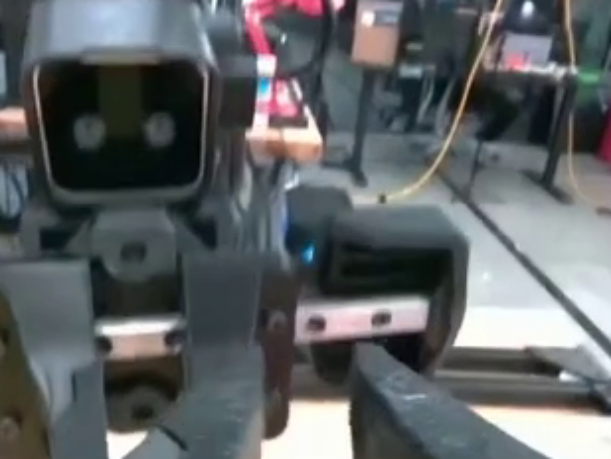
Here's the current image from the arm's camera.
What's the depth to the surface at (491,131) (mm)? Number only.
4815
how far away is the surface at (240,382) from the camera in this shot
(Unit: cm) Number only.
8.8
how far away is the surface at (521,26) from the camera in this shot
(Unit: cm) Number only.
458.1
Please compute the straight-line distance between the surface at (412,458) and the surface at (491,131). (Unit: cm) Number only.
497.2
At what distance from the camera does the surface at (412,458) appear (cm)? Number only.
7.5
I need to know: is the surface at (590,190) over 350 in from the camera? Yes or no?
no
